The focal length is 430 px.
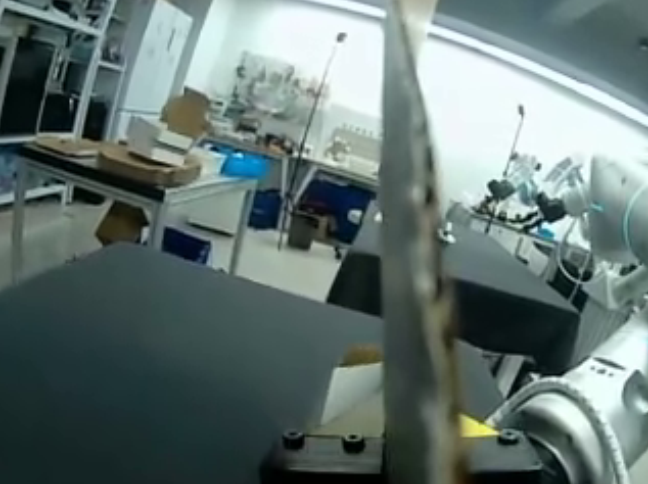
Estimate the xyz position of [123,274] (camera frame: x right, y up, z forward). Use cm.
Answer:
(-32.0, -5.0, 63.0)

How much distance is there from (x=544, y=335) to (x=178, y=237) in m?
1.797

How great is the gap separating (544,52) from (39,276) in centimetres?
485.0

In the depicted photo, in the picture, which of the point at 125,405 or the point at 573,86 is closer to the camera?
the point at 125,405

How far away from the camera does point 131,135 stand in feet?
4.755

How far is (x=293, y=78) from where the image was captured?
4.679 meters

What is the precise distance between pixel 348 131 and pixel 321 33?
125.1 cm

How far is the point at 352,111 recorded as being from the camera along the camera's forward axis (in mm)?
4687

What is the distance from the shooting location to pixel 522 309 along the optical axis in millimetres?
1137

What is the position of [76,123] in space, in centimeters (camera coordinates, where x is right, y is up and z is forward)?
(-198.3, 90.6, 289.6)

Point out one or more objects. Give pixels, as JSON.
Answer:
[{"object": "lid", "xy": [418, 350]}]

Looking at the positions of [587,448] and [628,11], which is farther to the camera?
[628,11]

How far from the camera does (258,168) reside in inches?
82.33

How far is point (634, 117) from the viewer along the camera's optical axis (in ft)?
13.826

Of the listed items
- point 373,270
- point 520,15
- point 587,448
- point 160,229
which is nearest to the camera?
point 587,448

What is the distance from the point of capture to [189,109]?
147.5 cm

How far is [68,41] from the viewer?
8.962ft

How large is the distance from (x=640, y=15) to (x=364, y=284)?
413.4 centimetres
